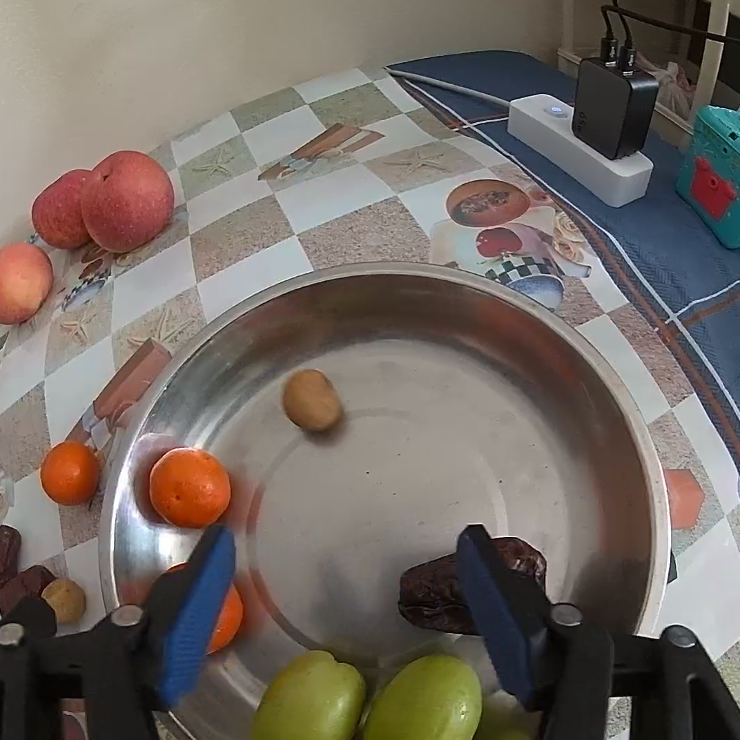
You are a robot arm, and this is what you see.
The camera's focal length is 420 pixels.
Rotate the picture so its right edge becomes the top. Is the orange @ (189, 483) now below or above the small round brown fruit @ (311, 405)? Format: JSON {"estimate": "below"}
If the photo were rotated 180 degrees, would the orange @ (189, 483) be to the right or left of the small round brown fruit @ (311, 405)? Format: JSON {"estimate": "right"}
